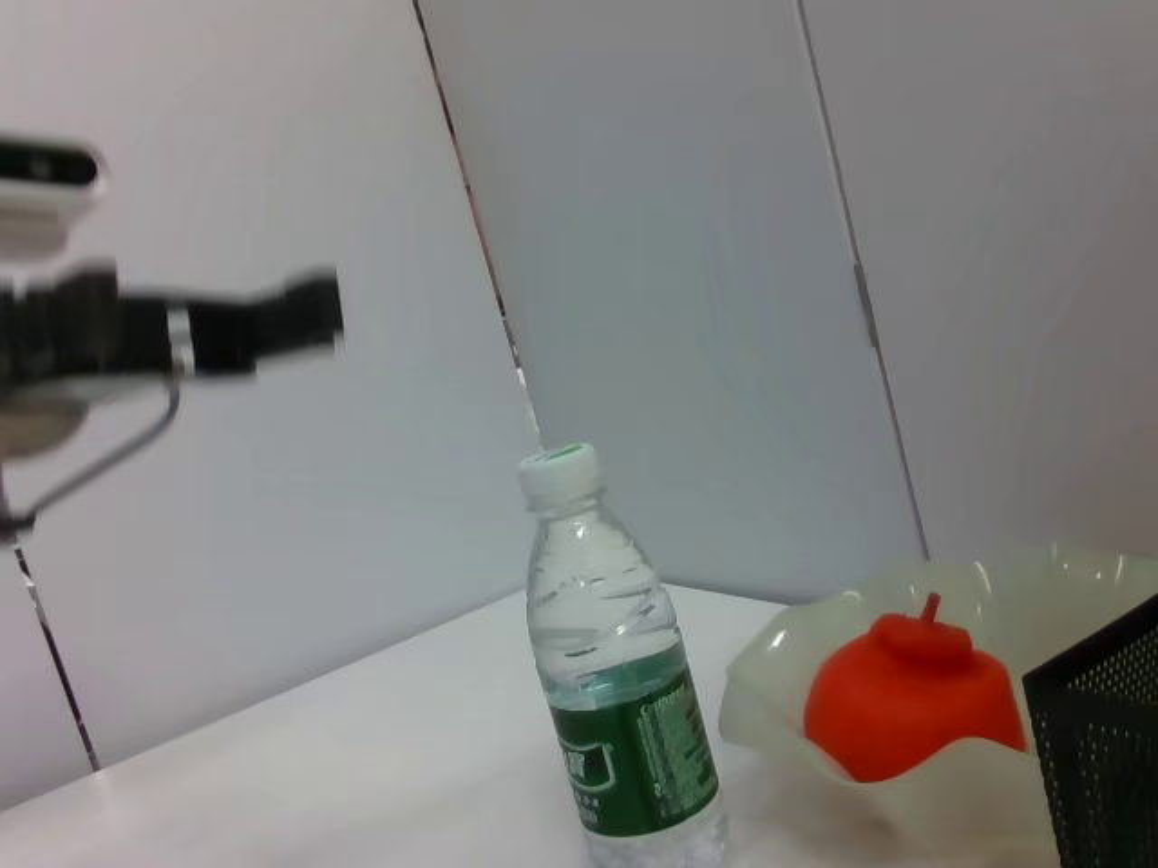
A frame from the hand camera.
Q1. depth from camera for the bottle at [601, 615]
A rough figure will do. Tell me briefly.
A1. Somewhere near 0.42 m.

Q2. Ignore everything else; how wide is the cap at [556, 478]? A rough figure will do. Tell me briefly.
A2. 0.02 m wide.

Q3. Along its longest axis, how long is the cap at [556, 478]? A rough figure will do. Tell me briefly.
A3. I'd guess 0.03 m.

